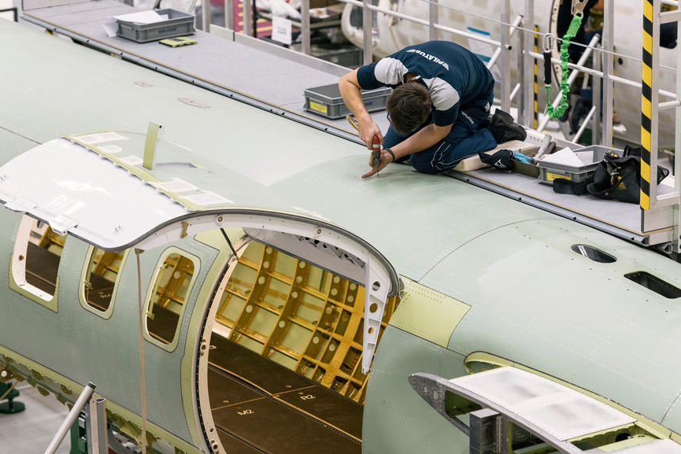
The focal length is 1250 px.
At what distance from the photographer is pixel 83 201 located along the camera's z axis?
24.7 feet

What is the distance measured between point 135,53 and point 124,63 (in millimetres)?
552

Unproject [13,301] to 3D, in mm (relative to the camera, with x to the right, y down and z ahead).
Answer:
(-2644, 605, 10090)

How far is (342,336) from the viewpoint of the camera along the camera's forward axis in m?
11.3

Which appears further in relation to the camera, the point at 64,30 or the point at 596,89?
the point at 596,89

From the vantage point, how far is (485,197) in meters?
9.01

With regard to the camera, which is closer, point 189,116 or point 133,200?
point 133,200

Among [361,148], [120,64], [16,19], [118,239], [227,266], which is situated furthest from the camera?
[16,19]

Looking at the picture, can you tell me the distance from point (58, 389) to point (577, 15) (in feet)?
20.9

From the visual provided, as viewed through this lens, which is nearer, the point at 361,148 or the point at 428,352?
the point at 428,352

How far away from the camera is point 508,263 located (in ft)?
26.4

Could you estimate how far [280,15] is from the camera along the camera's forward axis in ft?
76.5

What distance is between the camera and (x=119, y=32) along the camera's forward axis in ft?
43.9

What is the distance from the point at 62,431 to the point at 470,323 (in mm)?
3166

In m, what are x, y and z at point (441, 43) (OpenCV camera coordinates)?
(0.77, -1.39, 9.48)

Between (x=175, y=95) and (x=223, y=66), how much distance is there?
142 cm

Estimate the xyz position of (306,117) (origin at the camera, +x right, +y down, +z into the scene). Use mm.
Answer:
(-293, -946, 10778)

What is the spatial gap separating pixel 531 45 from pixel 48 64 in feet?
16.7

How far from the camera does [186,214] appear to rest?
23.3 feet

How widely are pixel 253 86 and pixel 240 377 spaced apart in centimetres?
274

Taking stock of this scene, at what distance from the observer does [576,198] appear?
355 inches

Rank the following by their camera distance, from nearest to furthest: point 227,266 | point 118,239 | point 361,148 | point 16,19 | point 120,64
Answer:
1. point 118,239
2. point 227,266
3. point 361,148
4. point 120,64
5. point 16,19

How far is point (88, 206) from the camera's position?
7437 millimetres
